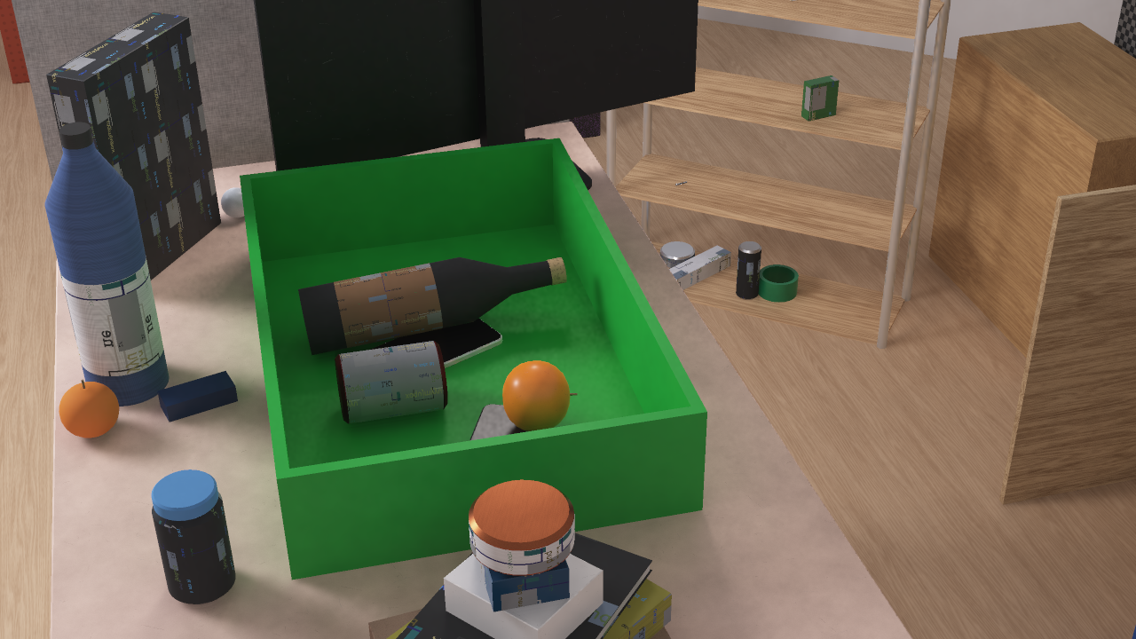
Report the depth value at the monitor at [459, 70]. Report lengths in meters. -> 1.92
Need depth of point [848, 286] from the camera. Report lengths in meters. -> 3.54
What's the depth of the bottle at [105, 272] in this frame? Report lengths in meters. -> 1.52
